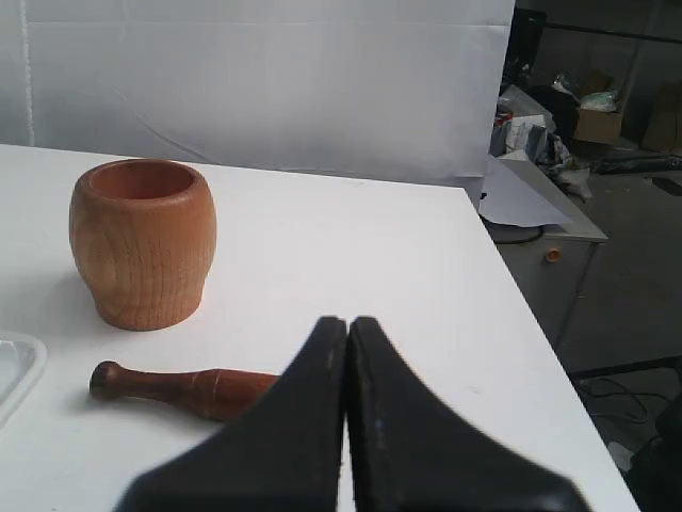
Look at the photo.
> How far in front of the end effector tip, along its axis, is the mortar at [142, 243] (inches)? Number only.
9.4
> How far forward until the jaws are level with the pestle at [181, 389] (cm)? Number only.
17.6
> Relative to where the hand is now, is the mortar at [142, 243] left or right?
left
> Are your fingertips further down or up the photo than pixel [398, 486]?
up
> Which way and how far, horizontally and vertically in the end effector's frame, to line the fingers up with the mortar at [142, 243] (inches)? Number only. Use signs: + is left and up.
[5.3, -2.3]
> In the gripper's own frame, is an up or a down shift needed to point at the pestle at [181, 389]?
down
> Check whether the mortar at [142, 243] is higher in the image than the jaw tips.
yes
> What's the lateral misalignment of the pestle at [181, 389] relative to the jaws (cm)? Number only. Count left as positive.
9.9
